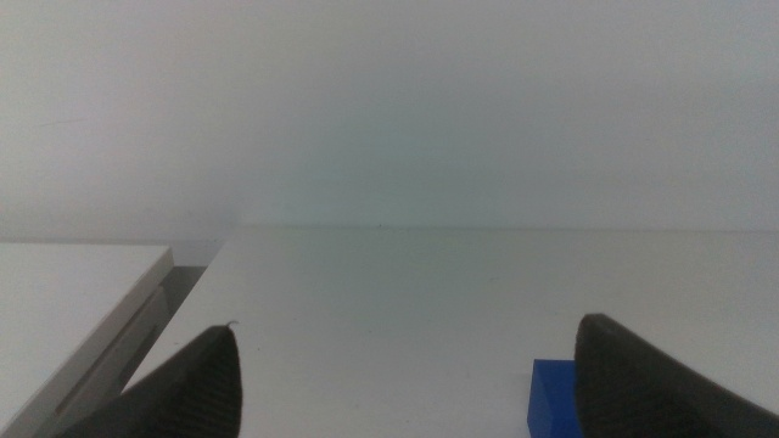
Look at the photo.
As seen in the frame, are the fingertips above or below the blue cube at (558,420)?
above
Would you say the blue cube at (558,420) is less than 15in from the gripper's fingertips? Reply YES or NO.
YES
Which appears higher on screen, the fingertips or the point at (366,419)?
the fingertips
